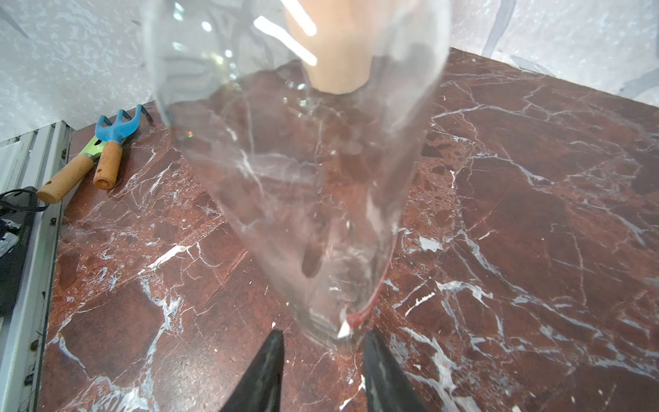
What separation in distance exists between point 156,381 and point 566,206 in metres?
0.402

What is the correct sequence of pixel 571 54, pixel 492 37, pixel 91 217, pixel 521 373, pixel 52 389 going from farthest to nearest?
pixel 492 37 → pixel 571 54 → pixel 91 217 → pixel 52 389 → pixel 521 373

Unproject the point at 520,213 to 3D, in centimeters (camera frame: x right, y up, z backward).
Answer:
(20.1, -0.6, -23.4)

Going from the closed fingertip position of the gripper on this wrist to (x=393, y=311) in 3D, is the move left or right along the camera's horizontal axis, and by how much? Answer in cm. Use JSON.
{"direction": "right", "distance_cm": 5.9}

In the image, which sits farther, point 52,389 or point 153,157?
point 153,157

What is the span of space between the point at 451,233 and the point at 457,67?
347mm

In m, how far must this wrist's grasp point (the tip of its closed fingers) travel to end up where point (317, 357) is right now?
0.103

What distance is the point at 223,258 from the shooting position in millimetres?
242

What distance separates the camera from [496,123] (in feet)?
1.047

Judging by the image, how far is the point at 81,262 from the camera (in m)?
0.259

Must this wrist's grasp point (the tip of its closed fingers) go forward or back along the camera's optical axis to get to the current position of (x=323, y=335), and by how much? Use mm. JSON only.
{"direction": "forward", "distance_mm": 94}

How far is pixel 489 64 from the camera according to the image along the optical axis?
0.416m

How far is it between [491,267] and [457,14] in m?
0.491

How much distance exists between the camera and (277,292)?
0.214 metres

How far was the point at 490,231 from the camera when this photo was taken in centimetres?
22.6

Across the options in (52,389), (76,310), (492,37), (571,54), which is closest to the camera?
(52,389)

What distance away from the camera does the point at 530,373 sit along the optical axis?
0.526 ft

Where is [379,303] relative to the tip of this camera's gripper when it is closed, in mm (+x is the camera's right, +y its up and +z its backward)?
(49, -26, -103)

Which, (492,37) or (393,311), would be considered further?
(492,37)

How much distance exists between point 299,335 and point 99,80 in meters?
0.619

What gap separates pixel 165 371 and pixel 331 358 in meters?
0.134

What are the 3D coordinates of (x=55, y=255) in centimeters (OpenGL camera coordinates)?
(-31.1, -5.2, -27.0)

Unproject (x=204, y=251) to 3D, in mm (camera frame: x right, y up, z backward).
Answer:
(-126, -45, -250)

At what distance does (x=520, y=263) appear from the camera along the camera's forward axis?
0.204 metres

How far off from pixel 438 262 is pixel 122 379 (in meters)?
0.282

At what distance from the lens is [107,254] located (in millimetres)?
262

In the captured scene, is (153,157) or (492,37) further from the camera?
(492,37)
